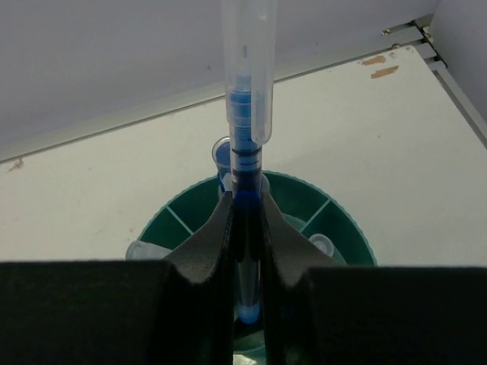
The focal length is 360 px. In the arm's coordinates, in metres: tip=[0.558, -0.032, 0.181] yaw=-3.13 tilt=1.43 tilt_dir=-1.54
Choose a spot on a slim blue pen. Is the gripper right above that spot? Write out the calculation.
Slim blue pen: at (242, 175)
Spot straight below the gripper: (278, 280)
Offset right in the picture ≈ 0.004 m
Offset up in the picture ≈ -0.011 m (measured in the arm's xy plane; from this camera angle, the point appears above the landing spot)
Picture right, in the arm's axes = (cos(yaw), sin(yaw)) = (cos(-3.13), sin(-3.13)) = (-1.000, -0.012)
Picture up, in the arm's axes = (-sin(yaw), cos(yaw)) = (0.012, -1.000)
Move = offset right × picture right + offset up × picture up = 0.004 × (-1.000, -0.012) + (-0.011) × (0.012, -1.000) = (-0.004, 0.011) m
New position = tip + move = (0.558, -0.032) + (-0.004, 0.011) = (0.554, -0.021) m
Length of the move = √((-0.004)² + 0.011²) = 0.012 m
Lined up (within 0.02 m)? 0.012 < 0.02, so yes
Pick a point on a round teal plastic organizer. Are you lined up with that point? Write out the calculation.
Round teal plastic organizer: at (300, 192)
Spot straight below the gripper: (278, 280)
Offset right in the picture ≈ 0.022 m
Offset up in the picture ≈ 0.035 m
Picture right, in the arm's axes = (cos(yaw), sin(yaw)) = (cos(-3.13), sin(-3.13)) = (-1.000, -0.012)
Picture up, in the arm's axes = (-sin(yaw), cos(yaw)) = (0.012, -1.000)
Move = offset right × picture right + offset up × picture up = 0.022 × (-1.000, -0.012) + 0.035 × (0.012, -1.000) = (-0.022, -0.035) m
New position = tip + move = (0.558, -0.032) + (-0.022, -0.035) = (0.536, -0.067) m
Length of the move = √((-0.022)² + (-0.035)²) = 0.041 m
Lined up (within 0.02 m)? 0.041 ≥ 0.02, so no
